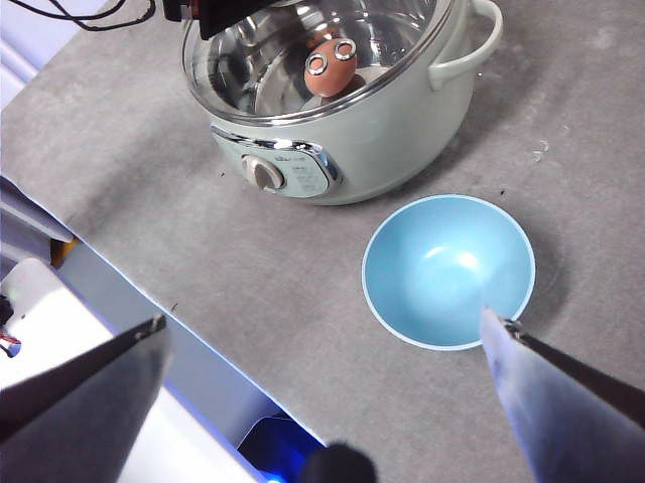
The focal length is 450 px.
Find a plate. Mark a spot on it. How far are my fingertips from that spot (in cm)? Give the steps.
Where the fingertips would meet: at (330, 327), depth: about 13.4 cm
Plate: at (448, 266), depth: about 37.2 cm
Ahead = object depth - fingertip depth = 37.2 - 13.4 = 23.8 cm
Right of the fingertips: about 9.7 cm
Down from the fingertips: about -0.5 cm
Total distance = sqrt(ahead^2 + right^2 + down^2) = sqrt(23.8^2 + 9.7^2 + (-0.5)^2) = 25.7 cm
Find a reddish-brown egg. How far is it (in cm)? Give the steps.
Position in the image: (330, 73)
Opposite edges: (304, 67), (356, 67)
Size in pixels = 356 - 304 = 52 px
Real size: about 4.8 cm
Depth = focal length * real size / size in pixels = 450 * 4.8 / 52 = 41.5 cm
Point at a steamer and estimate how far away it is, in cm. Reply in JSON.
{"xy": [343, 132], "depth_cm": 33.4}
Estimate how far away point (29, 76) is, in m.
1.30
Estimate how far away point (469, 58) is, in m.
0.32
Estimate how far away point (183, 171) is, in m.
0.54
